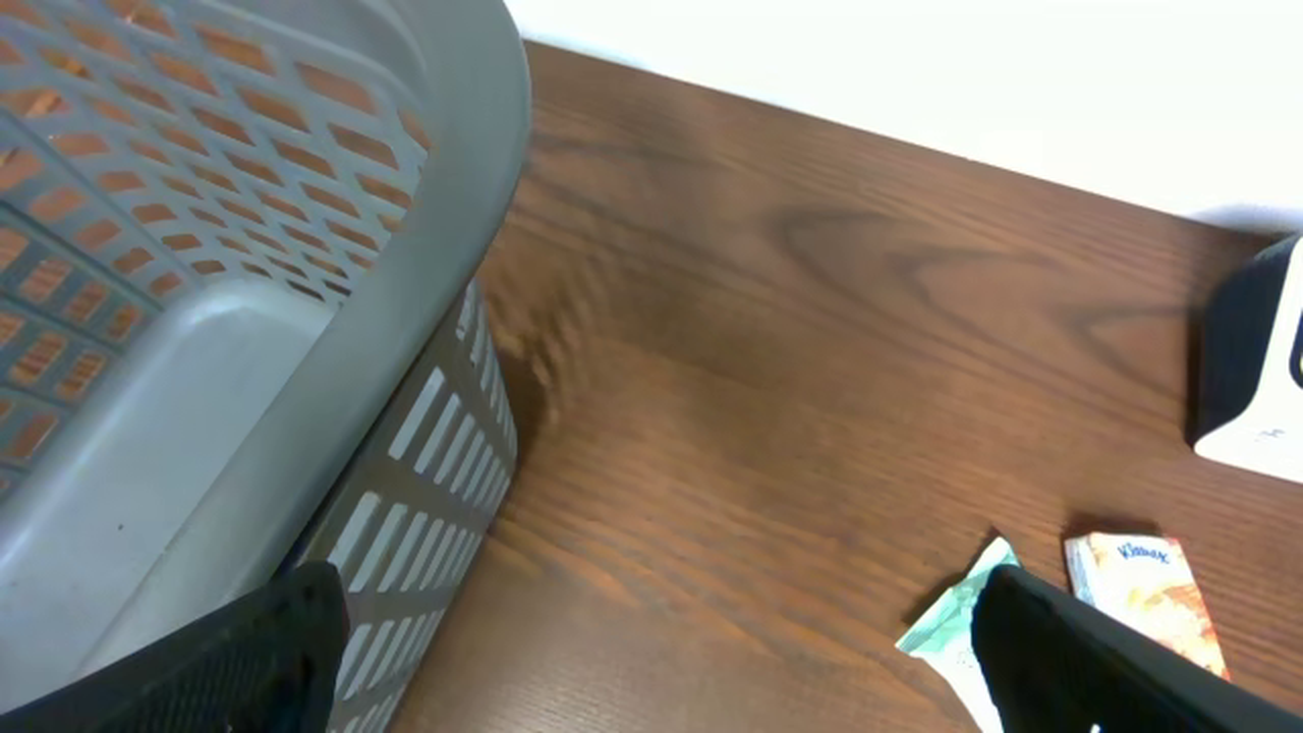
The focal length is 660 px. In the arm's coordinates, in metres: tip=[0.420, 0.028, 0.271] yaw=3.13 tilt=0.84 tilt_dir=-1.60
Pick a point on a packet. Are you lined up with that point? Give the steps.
Packet: at (939, 638)
Where the gripper would land if lowered vertically: (636, 625)
Gap right in the picture ≈ 0.163 m
Gap up in the picture ≈ -0.006 m
Picture right, in the arm's axes = (cos(yaw), sin(yaw)) = (cos(3.13), sin(3.13)) = (-1.000, 0.012)
Picture up, in the arm's axes = (-sin(yaw), cos(yaw)) = (-0.012, -1.000)
Move = gap right * picture right + gap up * picture up = 0.163 * (-1.000, 0.012) + (-0.006) * (-0.012, -1.000) = (-0.163, 0.008) m
Goal = tip + move = (0.420, 0.028) + (-0.163, 0.008) = (0.257, 0.036) m
Length of the move = sqrt((-0.163)^2 + 0.008^2) = 0.163 m
Lined up (within 0.02 m)? 0.163 >= 0.02, so no
